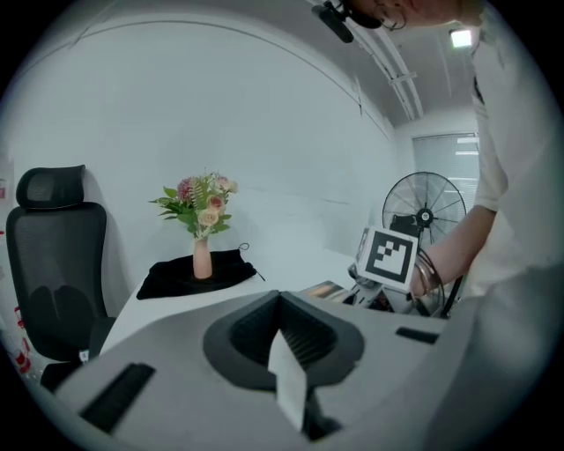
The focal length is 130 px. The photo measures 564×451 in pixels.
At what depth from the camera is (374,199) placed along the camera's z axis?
48.96 inches

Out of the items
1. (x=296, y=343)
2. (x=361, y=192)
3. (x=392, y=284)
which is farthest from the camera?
(x=361, y=192)

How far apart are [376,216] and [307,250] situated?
1.092m

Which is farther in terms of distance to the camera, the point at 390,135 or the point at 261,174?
the point at 390,135

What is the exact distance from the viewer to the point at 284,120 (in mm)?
601

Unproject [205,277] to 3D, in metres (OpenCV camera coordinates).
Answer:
(-0.239, 0.165, 0.367)

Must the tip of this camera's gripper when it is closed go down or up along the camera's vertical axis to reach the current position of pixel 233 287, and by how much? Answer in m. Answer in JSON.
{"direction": "down", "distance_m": 0.125}

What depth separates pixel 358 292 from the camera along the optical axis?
174mm

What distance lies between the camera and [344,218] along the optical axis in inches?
36.99

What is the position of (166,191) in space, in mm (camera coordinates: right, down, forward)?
(-315, -92, 288)

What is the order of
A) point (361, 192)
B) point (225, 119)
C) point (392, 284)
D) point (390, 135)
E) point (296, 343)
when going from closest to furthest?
1. point (296, 343)
2. point (392, 284)
3. point (225, 119)
4. point (361, 192)
5. point (390, 135)

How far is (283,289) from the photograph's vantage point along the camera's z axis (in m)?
0.357

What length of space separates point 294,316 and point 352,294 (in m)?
0.161

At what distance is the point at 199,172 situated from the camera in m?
0.443

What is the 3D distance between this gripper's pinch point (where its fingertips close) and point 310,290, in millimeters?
287

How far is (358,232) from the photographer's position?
3.594 ft

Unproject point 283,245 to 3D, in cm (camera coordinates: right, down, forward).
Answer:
(0.6, 10.4, 67.9)

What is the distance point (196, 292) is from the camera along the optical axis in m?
0.289

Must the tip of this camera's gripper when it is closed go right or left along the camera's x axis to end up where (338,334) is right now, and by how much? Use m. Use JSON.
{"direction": "right", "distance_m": 0.019}

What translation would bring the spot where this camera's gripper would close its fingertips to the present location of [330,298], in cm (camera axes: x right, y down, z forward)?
(11.7, 13.8, 20.1)

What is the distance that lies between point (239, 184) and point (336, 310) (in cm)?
55.3

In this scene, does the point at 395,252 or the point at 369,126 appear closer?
the point at 395,252

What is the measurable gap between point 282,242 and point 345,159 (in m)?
0.786

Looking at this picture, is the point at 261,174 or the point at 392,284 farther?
the point at 261,174

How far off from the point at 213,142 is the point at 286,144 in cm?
35.7

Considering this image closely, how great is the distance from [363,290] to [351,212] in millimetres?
955

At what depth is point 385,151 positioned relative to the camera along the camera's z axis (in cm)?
140.7
